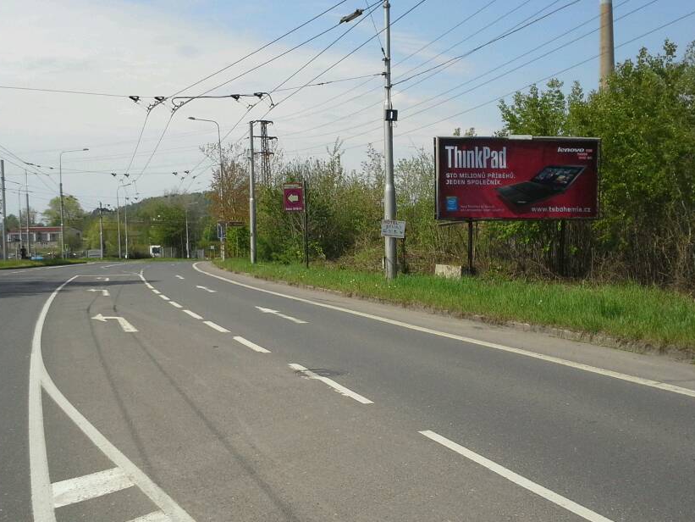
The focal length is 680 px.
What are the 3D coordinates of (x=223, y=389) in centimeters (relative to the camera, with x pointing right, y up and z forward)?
(-140, -146, 776)

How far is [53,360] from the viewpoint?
989cm

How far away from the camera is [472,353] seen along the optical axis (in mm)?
9960

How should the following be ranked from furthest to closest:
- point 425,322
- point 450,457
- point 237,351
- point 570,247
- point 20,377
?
point 570,247 > point 425,322 > point 237,351 > point 20,377 > point 450,457

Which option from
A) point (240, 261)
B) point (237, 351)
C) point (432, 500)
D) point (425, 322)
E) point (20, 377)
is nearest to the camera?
point (432, 500)

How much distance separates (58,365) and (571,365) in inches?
275

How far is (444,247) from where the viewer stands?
24.7 m

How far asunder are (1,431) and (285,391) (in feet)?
9.25

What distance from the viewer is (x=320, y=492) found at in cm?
458

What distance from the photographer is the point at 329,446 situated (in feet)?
18.3

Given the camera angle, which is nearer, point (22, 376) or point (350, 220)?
point (22, 376)

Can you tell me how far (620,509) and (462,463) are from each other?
1.21 metres

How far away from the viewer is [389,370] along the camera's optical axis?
8753 mm

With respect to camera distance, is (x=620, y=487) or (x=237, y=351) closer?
(x=620, y=487)

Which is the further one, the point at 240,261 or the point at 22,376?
the point at 240,261

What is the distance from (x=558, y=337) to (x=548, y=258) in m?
9.61

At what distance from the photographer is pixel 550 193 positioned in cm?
1895

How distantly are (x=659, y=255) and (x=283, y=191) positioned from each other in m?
21.1

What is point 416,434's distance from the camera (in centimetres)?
590

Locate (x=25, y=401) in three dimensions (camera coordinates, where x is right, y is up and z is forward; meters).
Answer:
(-3.47, -1.51, 7.39)

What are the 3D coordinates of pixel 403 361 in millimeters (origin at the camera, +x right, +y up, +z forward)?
(773, -1385, 9407)

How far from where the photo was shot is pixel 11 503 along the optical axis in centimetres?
451

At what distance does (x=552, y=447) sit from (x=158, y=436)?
3330mm
